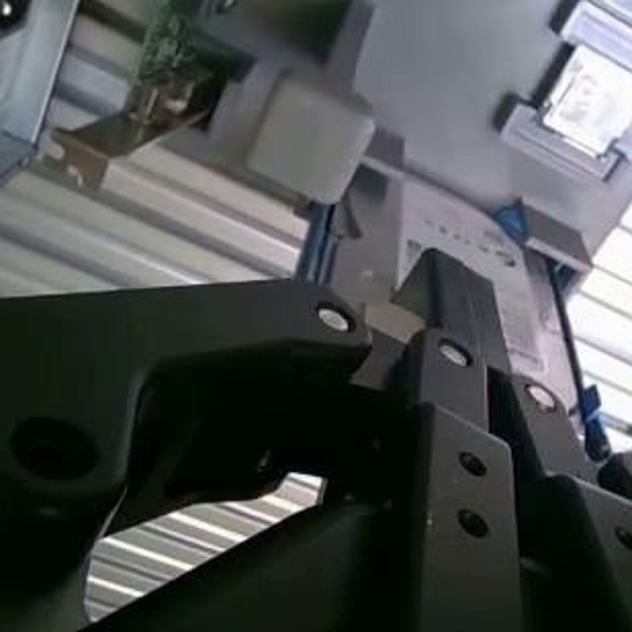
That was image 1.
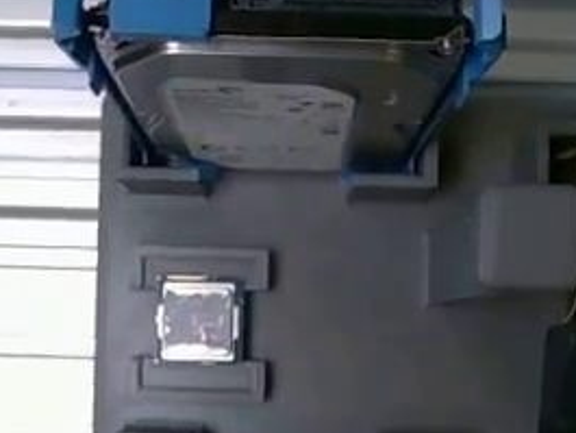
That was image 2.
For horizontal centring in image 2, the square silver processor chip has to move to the right.
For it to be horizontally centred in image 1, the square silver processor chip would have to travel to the left.
